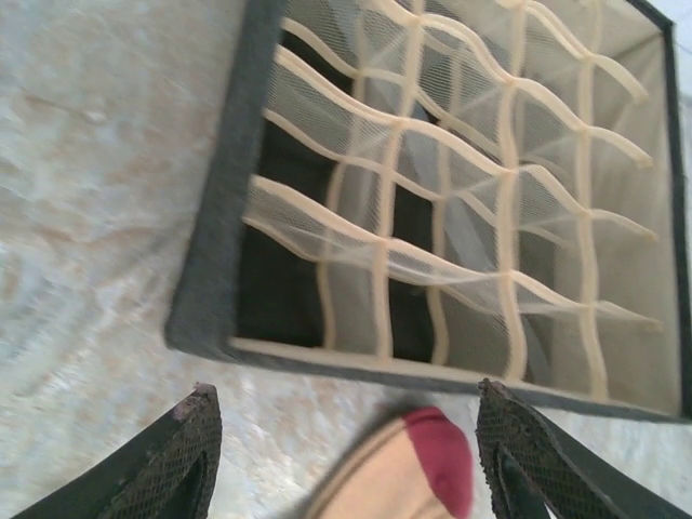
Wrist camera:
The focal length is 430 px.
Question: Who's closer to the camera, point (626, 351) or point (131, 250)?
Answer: point (131, 250)

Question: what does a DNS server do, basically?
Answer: Translates domain names to IP addresses

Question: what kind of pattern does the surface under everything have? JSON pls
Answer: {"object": "surface", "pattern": "mottled, marble-like"}

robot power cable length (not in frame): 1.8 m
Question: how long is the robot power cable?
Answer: The robot power cable is 1.8 m long.

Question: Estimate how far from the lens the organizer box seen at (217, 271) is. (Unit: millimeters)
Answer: 148

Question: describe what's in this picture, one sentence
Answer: A fabric box with mesh-divided compartments sits on a mottled surface, with a peach and dark red cloth item, possibly a sock, in front of it between two black gripper fingers.

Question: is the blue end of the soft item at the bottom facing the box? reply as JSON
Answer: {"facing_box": true, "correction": "the end is dark red, not blue"}

